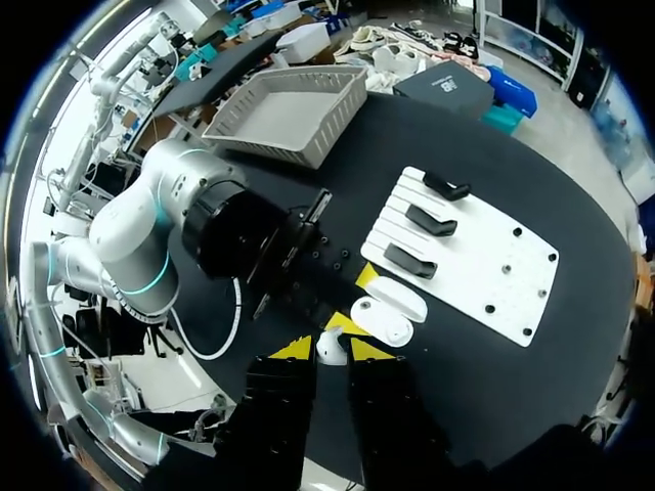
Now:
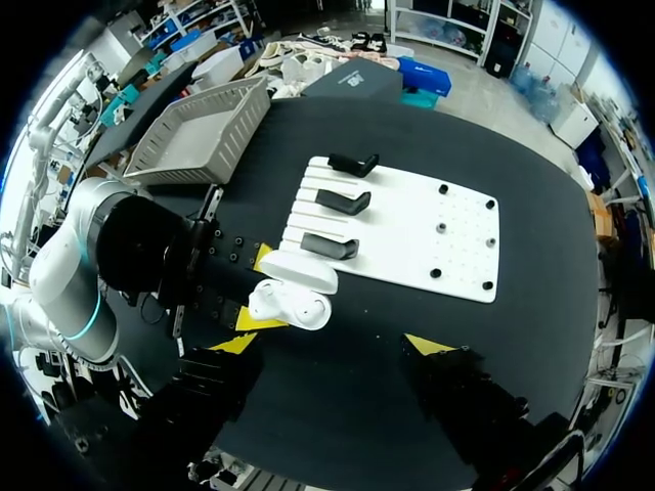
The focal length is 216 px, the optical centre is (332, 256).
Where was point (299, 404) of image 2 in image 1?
[337, 390]
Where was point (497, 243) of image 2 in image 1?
[547, 295]
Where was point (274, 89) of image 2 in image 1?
[364, 75]
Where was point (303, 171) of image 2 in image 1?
[396, 178]
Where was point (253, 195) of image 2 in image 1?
[342, 189]
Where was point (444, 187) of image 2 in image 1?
[519, 230]
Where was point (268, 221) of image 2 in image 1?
[354, 219]
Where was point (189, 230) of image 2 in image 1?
[296, 231]
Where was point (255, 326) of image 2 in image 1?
[343, 330]
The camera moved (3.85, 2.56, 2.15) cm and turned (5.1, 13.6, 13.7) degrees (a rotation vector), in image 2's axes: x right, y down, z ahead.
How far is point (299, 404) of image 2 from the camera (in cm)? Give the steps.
Match in image 1: (337, 390)
Lens distortion: too large to triangulate
Estimated depth: about 23.7 cm
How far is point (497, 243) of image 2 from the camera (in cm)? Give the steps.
Match in image 1: (547, 295)
Lens distortion: too large to triangulate
Estimated depth: about 24.0 cm
